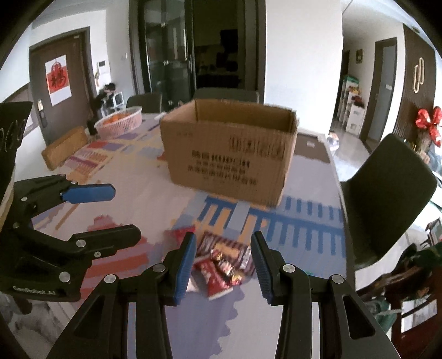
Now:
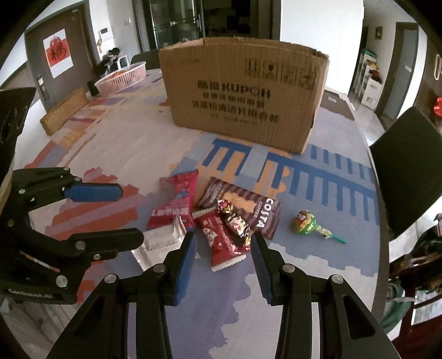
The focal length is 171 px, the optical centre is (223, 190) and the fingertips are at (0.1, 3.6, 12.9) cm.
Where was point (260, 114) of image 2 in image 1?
[242, 179]
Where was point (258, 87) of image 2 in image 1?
[240, 159]
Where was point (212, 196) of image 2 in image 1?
[207, 246]
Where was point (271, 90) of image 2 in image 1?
[250, 161]
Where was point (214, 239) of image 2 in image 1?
[209, 278]
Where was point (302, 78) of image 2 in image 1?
[274, 151]
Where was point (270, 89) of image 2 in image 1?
[249, 160]
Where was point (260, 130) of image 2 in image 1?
[242, 190]
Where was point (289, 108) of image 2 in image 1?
[265, 174]
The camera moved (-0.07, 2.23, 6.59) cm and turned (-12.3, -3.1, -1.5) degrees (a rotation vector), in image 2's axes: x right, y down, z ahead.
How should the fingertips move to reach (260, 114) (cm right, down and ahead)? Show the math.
Same point in image 1: (242, 179)
Lens distortion: too large to triangulate
Depth by eye ≈ 20.6 cm
Right of the camera ≈ 4.9 cm
Down from the camera ≈ -10.0 cm
Offset = (right, down, depth) - fingertips = (4.9, -10.0, 20.6) - (0.1, 3.6, 12.9) = (4.8, -13.6, 7.7) cm
Between the fingers? no
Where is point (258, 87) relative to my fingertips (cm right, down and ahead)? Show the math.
Same point in image 1: (240, 159)
Lens distortion: too large to triangulate
Depth by eye ≈ 17.5 cm
Right of the camera ≈ 4.2 cm
Down from the camera ≈ -12.3 cm
Offset = (right, down, depth) - fingertips = (4.2, -12.3, 17.5) - (0.1, 3.6, 12.9) = (4.1, -15.9, 4.6) cm
Between the fingers? no
